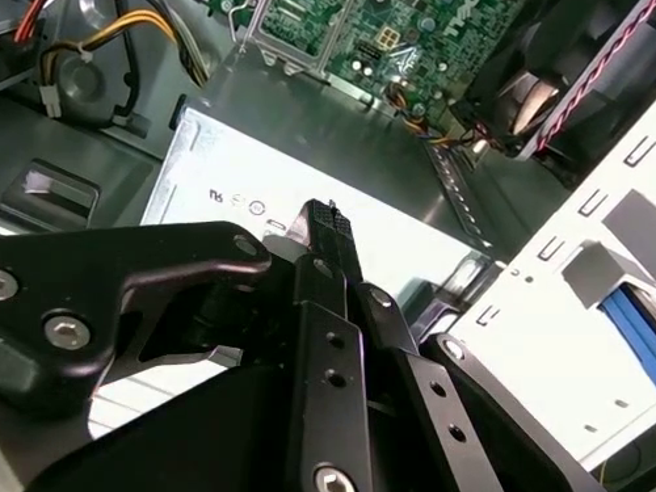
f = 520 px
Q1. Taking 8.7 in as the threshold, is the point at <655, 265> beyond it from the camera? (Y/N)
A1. Y

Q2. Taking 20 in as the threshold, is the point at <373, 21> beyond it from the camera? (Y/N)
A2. N

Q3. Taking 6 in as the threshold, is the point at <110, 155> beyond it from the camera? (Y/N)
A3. Y

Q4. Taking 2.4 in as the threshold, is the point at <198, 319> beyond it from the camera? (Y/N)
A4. Y

